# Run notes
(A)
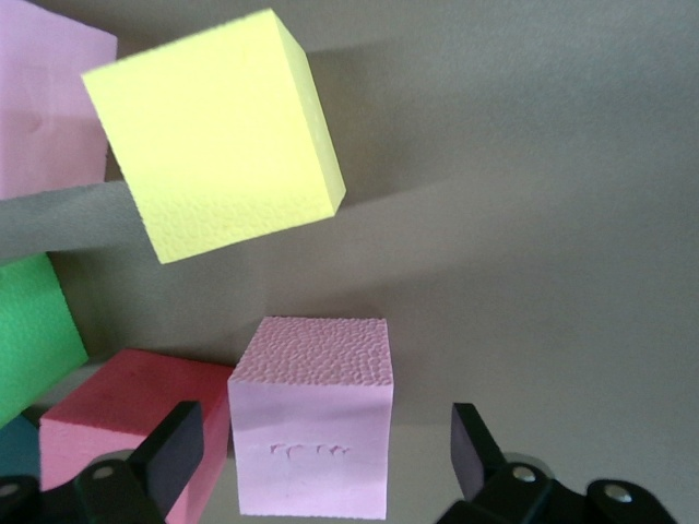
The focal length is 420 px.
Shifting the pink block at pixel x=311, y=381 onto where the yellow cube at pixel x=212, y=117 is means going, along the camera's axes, 1.0 inches left, 3.4 inches up and 1.3 inches back.
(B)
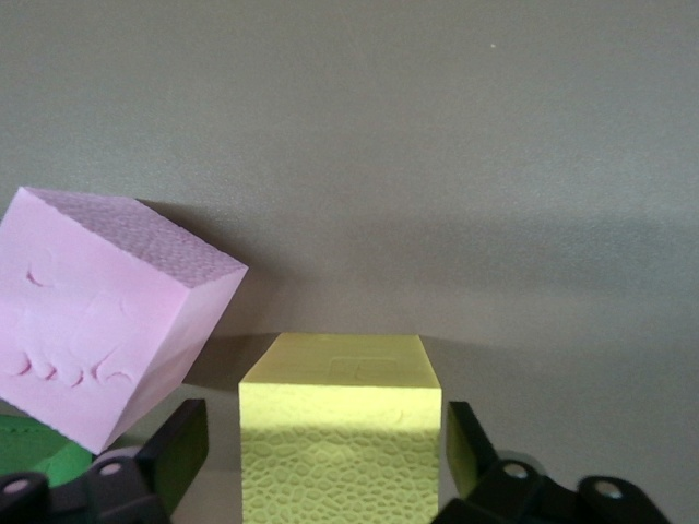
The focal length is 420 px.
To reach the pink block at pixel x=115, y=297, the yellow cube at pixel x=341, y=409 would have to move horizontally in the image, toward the left.
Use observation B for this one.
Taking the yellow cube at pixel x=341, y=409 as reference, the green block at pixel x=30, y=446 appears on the left side in the photo.
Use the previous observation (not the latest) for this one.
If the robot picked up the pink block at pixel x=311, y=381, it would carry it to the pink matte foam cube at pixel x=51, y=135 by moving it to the left in the frame.
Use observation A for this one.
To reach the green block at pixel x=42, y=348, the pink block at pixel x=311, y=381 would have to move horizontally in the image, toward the left.
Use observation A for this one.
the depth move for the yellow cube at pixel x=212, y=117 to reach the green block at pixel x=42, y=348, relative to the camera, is farther
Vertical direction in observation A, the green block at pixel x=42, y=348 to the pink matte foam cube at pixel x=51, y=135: up.
